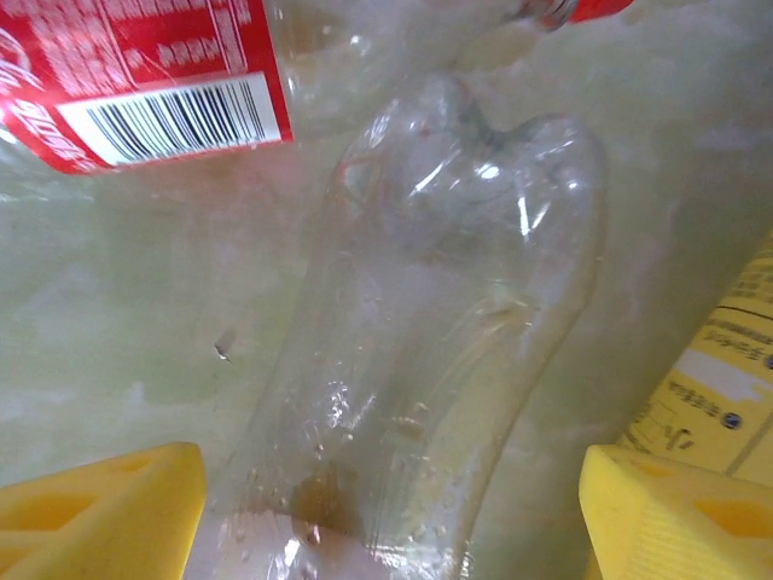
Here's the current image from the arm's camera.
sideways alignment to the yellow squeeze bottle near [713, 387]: 7.6 cm right.
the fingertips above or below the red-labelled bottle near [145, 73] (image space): Below.
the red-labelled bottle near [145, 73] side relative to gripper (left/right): Left.
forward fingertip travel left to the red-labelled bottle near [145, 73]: 1.3 cm.
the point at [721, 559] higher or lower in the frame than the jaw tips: Lower.
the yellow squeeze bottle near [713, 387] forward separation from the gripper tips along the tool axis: 1.9 cm.
